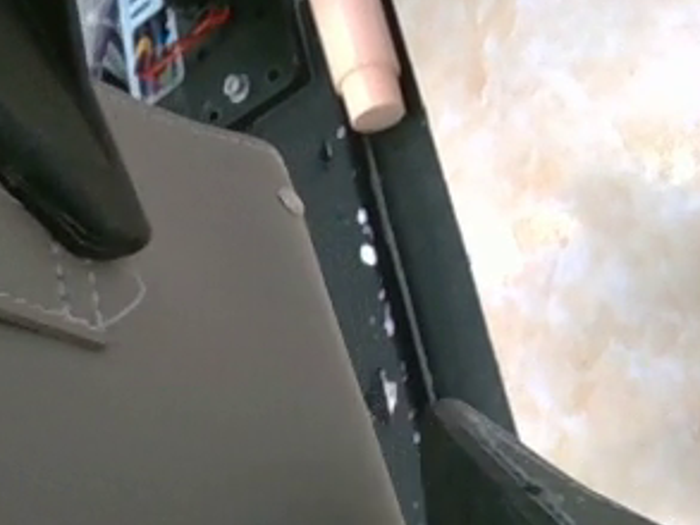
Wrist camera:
depth at the holder at <173, 464>: 5.3 in
the point at <574, 48> range from camera: 16.5 in
3D dist the holder at <173, 464> to the point at <677, 270>: 10.9 in
estimated depth of the point at <383, 15>: 19.2 in
the point at <204, 89> distance from lens: 21.1 in
camera-to-point at <648, 130> distance: 15.5 in
